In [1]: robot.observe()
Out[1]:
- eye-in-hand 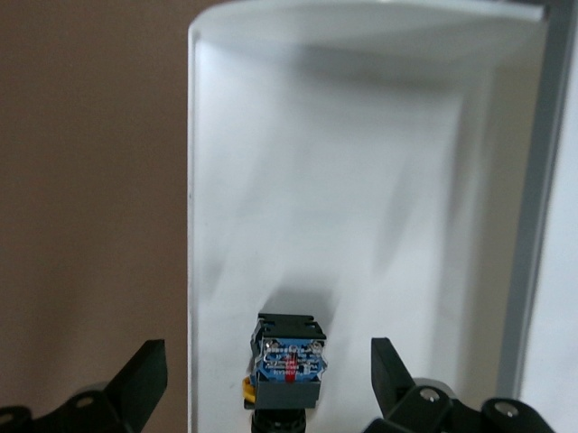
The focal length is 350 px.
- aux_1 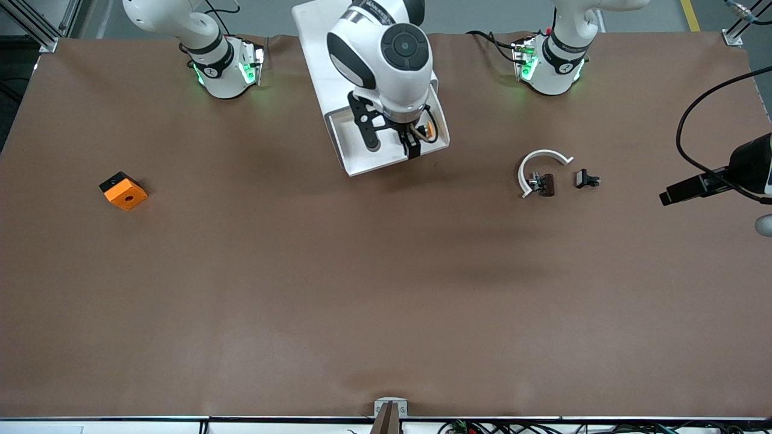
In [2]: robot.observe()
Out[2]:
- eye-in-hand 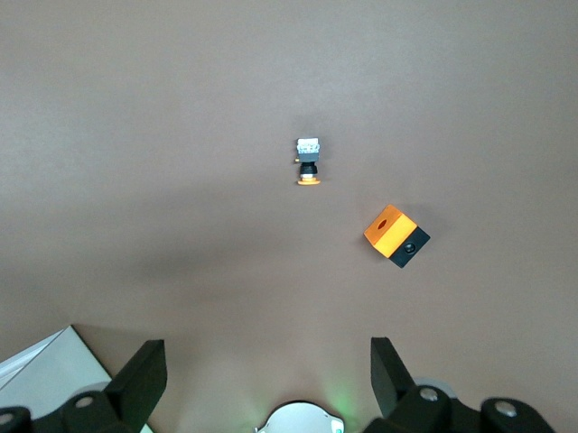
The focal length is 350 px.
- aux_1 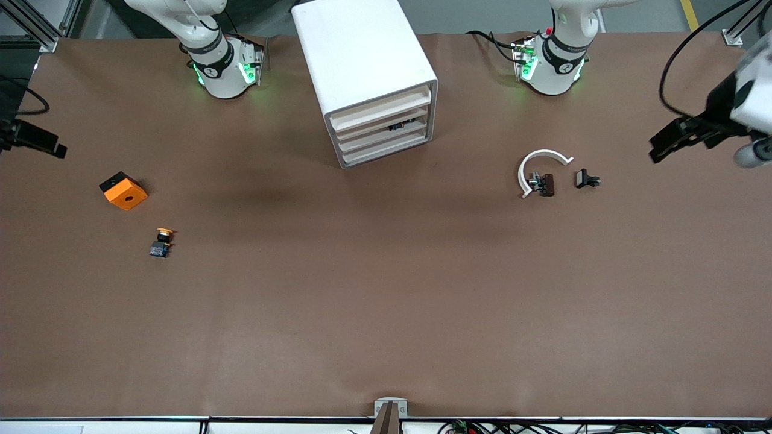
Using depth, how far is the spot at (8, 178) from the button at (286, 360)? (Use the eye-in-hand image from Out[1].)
348 mm
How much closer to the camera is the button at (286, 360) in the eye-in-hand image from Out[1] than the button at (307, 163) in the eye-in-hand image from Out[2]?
416 mm
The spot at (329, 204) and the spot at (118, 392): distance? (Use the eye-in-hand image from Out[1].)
127 mm
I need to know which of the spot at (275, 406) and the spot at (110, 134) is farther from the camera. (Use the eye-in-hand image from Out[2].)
the spot at (275, 406)
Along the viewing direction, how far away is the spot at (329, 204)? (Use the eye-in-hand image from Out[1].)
191 mm
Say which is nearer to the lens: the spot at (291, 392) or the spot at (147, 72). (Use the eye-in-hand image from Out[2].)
the spot at (147, 72)
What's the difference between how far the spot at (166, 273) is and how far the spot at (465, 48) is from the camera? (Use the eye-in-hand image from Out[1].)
224 mm
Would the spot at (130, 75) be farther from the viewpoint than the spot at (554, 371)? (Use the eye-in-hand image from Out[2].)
no
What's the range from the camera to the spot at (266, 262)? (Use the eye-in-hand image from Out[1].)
190 mm
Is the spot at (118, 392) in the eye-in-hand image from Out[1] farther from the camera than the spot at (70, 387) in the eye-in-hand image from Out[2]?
no
